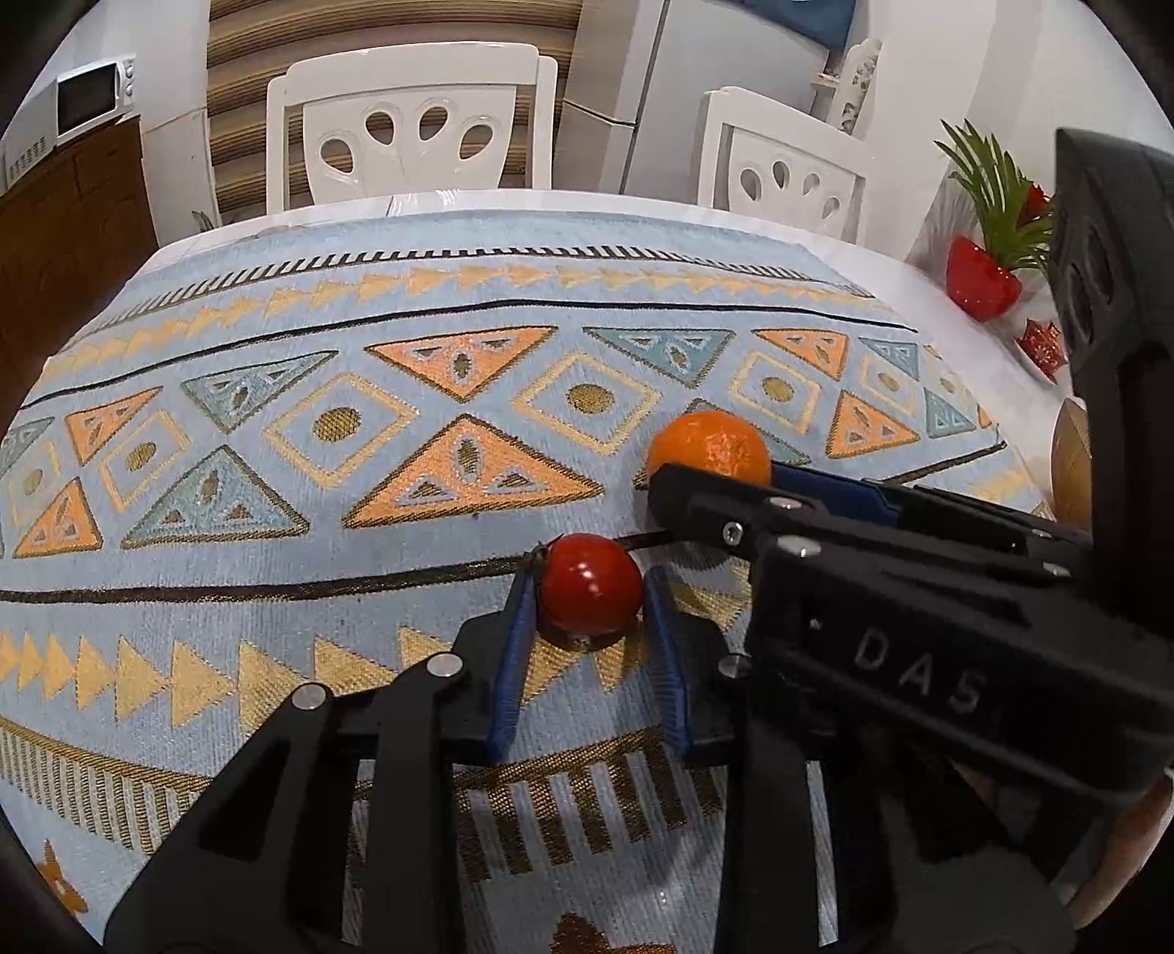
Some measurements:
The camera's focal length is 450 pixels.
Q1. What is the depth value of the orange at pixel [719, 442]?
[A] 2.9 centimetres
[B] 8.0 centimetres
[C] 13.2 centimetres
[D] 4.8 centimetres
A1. C

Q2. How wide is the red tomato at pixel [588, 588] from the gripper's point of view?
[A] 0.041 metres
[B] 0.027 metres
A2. B

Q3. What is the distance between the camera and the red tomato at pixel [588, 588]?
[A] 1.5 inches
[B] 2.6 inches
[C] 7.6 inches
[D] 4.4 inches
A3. D

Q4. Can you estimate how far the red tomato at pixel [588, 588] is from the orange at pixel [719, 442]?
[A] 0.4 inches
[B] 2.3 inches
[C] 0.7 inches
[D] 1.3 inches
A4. B

